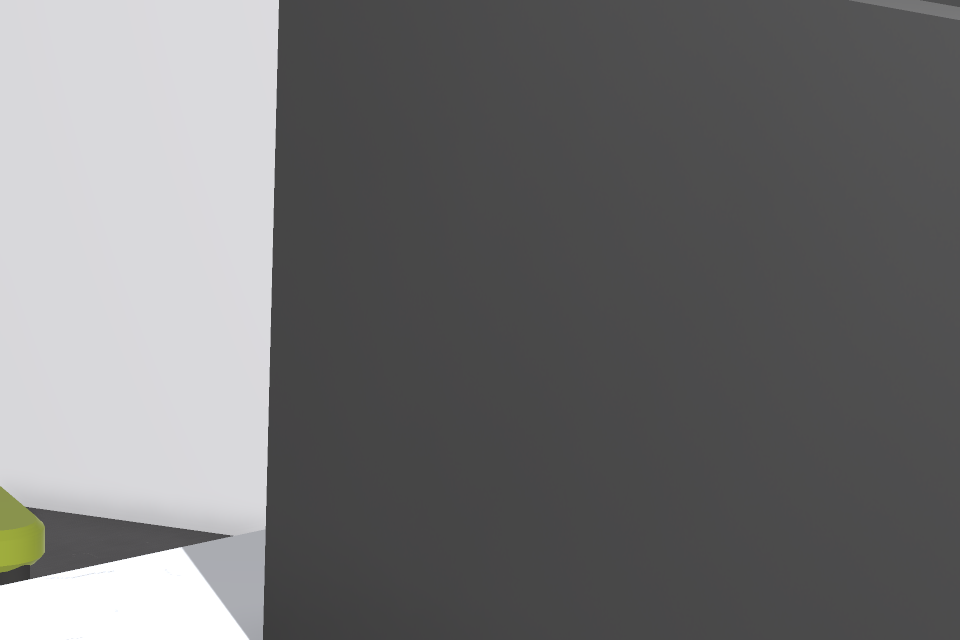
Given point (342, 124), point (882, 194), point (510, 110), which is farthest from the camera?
point (342, 124)

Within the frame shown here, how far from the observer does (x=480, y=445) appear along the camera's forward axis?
733 millimetres

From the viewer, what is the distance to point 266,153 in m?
4.25

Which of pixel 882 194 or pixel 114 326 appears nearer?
pixel 882 194

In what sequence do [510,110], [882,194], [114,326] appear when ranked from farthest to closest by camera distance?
1. [114,326]
2. [510,110]
3. [882,194]

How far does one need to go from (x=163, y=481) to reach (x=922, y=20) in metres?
3.81

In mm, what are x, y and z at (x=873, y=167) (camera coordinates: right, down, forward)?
(67, -26, 618)

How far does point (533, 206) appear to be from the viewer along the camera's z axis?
709 millimetres

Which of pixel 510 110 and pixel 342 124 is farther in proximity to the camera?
pixel 342 124

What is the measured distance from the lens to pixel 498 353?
724 mm

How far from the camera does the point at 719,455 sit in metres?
0.66

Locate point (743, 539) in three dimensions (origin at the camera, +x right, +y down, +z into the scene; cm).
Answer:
(4.8, 4.0, 65.8)

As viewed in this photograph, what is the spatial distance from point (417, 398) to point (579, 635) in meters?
0.07

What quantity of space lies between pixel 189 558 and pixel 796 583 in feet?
0.94

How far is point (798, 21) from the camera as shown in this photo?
633 millimetres

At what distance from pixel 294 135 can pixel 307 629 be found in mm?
108

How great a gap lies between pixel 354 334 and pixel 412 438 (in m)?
0.03

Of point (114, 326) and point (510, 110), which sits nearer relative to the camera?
point (510, 110)

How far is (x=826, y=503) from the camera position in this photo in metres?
0.64

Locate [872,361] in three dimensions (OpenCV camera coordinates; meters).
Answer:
(0.067, 0.007, 0.622)

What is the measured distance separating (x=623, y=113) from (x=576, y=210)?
0.083 ft

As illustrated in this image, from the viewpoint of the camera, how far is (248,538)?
92.1 centimetres

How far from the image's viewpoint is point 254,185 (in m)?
4.27
